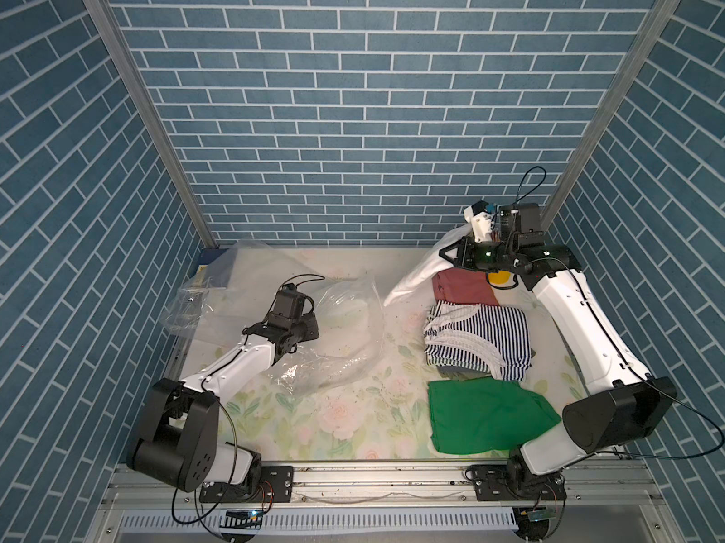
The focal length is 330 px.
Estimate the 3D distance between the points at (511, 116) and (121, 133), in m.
0.988
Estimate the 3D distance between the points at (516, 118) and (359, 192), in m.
0.488
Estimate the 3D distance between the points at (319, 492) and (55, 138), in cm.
88.4
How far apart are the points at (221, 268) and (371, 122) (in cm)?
67.7
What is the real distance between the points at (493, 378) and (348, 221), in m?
0.673
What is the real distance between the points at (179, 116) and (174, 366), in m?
0.702
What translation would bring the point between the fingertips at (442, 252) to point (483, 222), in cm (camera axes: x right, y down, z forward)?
6.7, -5.7, -8.1
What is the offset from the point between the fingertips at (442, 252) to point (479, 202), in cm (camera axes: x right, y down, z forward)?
6.0, -9.9, -7.7
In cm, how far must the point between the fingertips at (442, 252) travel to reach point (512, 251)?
21.4
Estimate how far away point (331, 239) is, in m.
1.248
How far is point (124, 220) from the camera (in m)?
0.799
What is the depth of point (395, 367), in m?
0.937
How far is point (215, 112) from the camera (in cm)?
89.0
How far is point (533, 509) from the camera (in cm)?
73.0
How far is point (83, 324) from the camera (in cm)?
67.9
